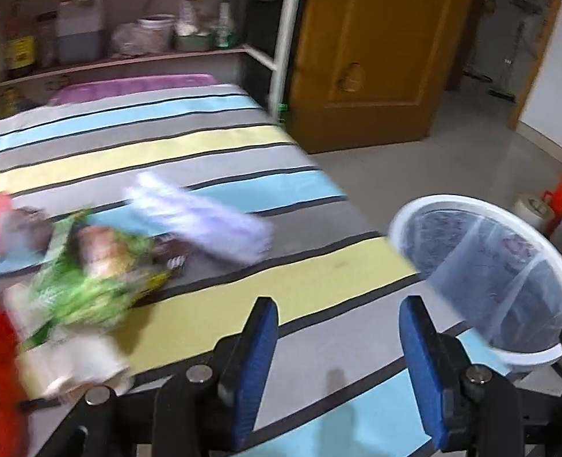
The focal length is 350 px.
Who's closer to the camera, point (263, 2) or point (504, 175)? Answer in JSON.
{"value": "point (263, 2)"}
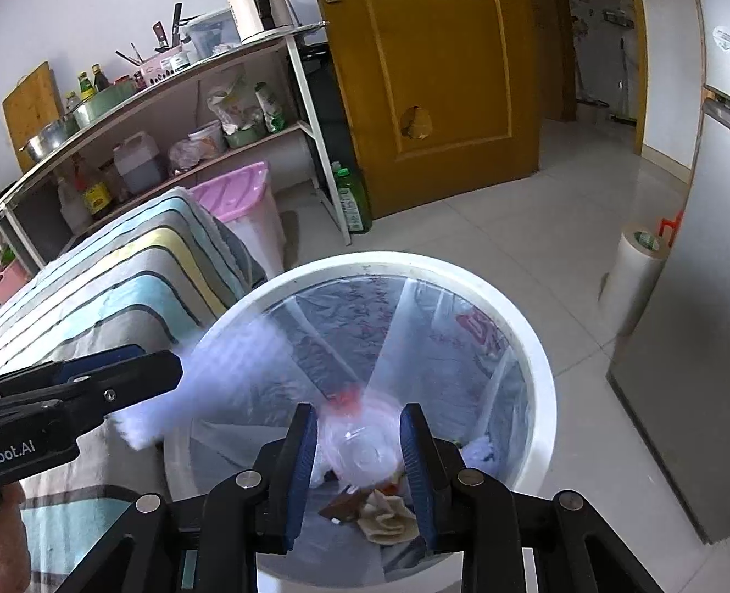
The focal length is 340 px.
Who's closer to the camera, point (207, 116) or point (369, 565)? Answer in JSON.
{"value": "point (369, 565)"}
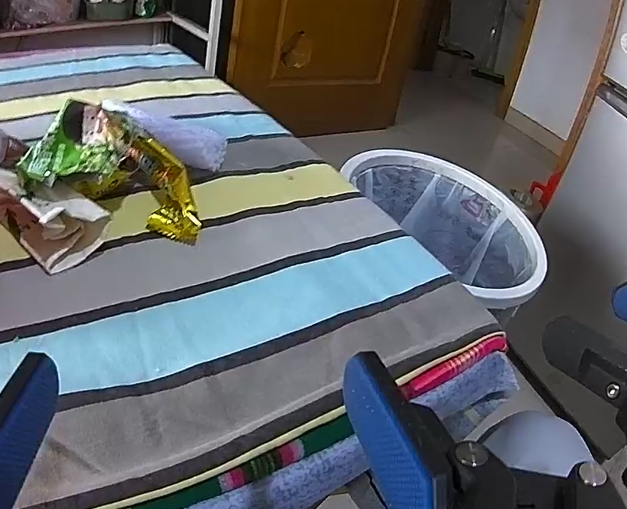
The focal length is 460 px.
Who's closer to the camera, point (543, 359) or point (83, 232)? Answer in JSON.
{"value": "point (83, 232)"}
